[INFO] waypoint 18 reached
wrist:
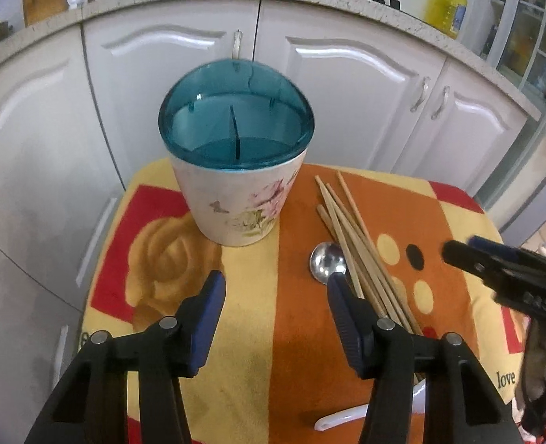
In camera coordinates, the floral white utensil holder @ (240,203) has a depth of 17.5 centimetres.
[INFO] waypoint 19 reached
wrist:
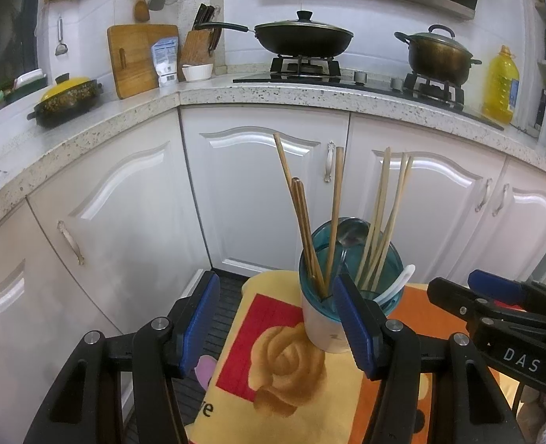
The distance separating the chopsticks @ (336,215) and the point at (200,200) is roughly 59.3 centimetres.
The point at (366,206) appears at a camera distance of 61.0 centimetres.
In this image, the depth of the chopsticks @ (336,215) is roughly 27.2 centimetres.
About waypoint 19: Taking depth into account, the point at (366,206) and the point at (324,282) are 39.3 centimetres apart.
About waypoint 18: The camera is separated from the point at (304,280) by 22.7 centimetres.
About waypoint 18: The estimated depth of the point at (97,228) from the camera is 62.7 centimetres.
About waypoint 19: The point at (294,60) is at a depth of 71.3 centimetres.
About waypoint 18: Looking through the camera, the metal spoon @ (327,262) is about 22.1 centimetres away.
